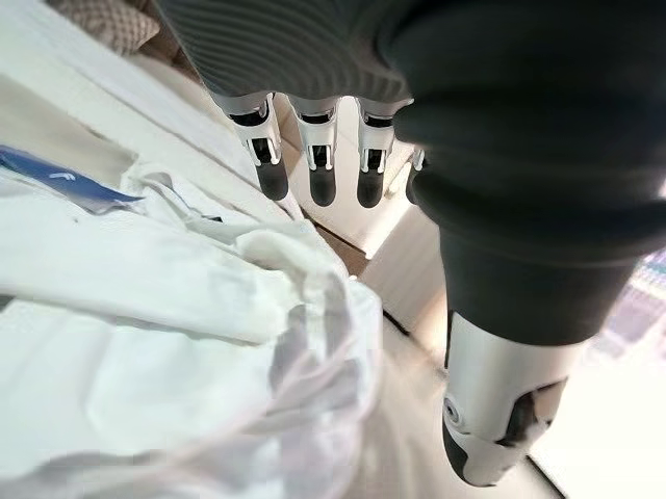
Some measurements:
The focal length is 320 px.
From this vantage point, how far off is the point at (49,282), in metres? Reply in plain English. About 0.124 metres.
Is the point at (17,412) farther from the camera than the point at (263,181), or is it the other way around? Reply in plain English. I'd go with the point at (263,181).
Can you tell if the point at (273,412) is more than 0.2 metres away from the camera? no
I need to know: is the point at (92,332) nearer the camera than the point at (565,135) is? no
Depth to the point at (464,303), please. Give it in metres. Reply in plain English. I'd estimate 0.064 metres.
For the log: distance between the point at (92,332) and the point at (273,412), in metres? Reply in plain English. I get 0.075 metres.
